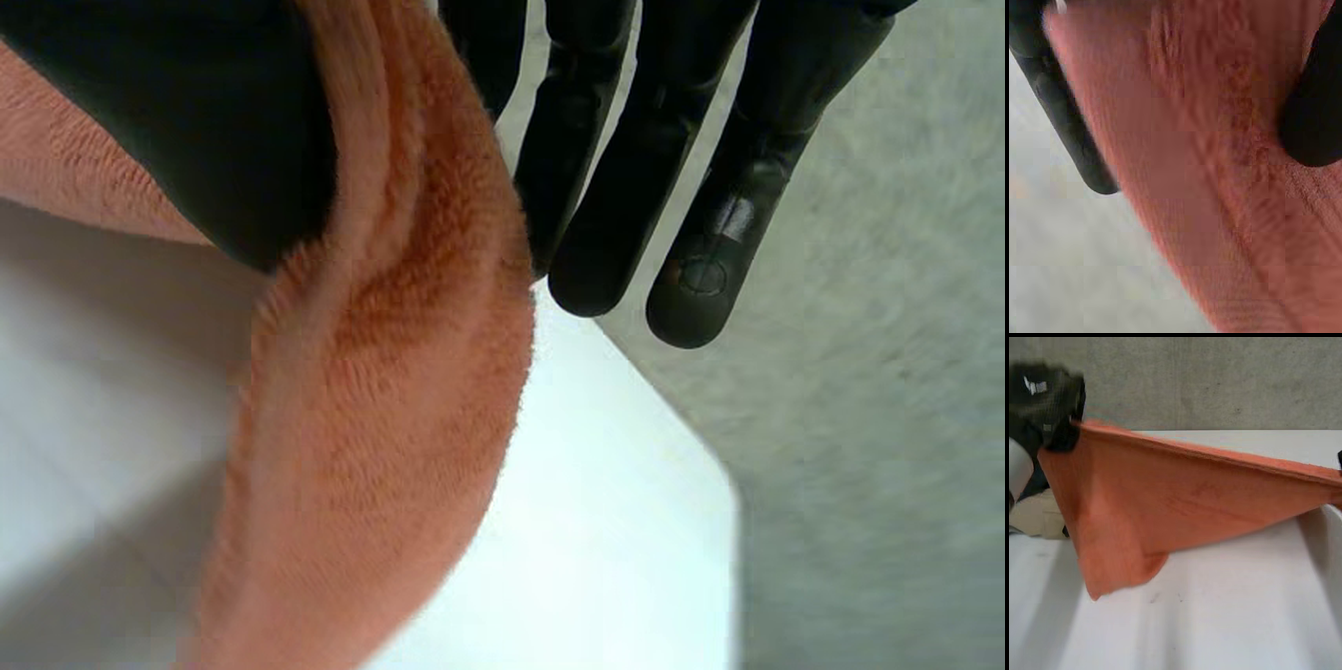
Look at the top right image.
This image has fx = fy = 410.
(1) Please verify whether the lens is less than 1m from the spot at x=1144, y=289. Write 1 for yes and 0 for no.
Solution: 1
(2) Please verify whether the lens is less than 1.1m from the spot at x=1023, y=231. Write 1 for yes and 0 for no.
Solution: 1
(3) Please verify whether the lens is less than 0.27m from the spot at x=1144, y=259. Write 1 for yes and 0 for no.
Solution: 0
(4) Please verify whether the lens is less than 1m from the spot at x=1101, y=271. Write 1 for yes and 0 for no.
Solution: 1
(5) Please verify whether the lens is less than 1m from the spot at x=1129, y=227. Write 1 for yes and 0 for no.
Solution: 1
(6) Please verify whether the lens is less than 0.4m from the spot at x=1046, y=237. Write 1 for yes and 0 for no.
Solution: 0
